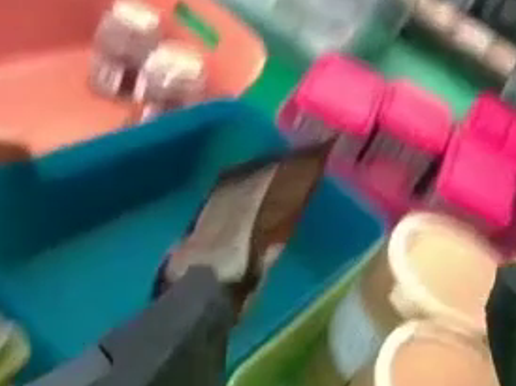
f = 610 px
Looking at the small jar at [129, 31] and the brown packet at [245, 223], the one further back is the small jar.
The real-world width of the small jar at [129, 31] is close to 3.7 cm.
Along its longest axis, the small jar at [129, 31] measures 6.8 cm.
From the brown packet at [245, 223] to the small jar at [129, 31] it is 21.2 cm.
